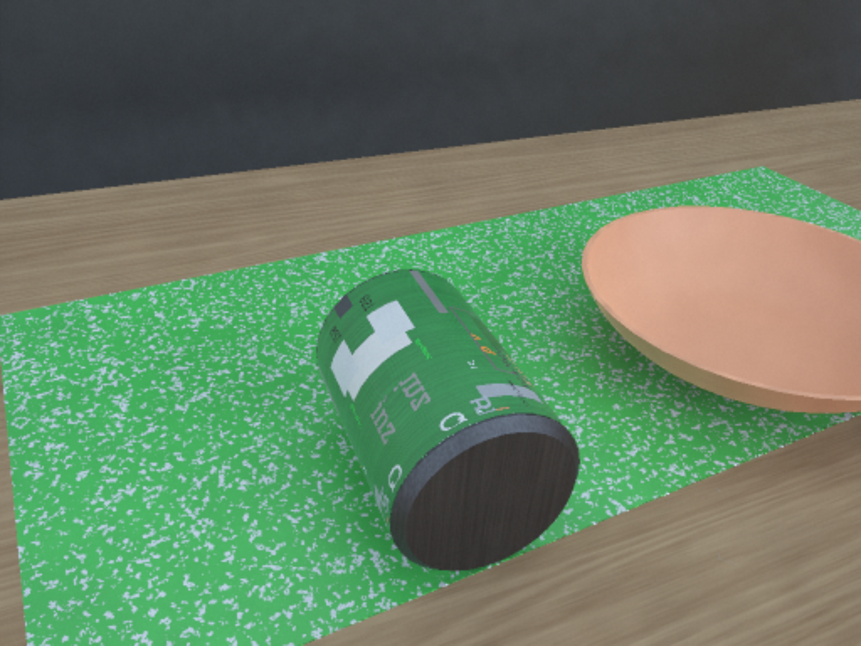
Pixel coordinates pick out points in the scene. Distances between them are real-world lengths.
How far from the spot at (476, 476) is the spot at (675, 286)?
25.7 cm
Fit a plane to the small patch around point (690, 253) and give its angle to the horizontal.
38°
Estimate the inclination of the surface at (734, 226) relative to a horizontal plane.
55°
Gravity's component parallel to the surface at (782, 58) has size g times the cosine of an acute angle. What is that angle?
0°
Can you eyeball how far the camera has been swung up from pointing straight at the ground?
56°
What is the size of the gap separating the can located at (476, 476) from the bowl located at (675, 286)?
6.9 cm
